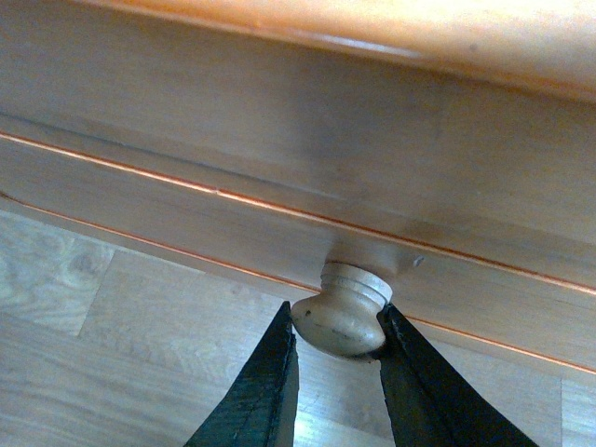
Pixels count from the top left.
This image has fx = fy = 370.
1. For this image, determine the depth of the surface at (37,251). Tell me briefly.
The distance from the camera to the surface at (37,251) is 454 mm.
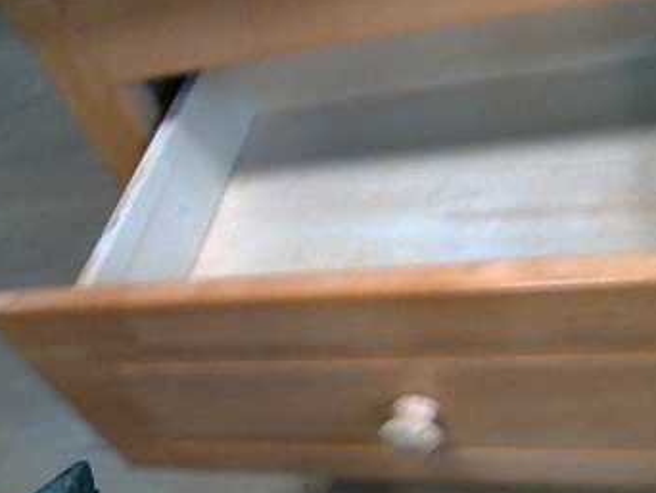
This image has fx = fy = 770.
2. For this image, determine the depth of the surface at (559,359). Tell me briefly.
The distance from the camera to the surface at (559,359) is 277 mm.
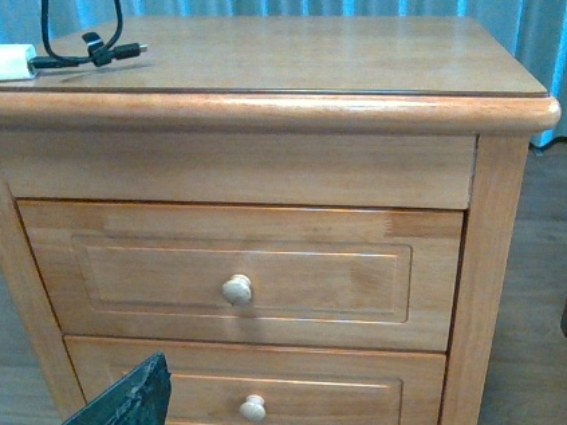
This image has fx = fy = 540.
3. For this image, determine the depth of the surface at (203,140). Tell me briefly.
The distance from the camera to the surface at (203,140) is 409 mm.
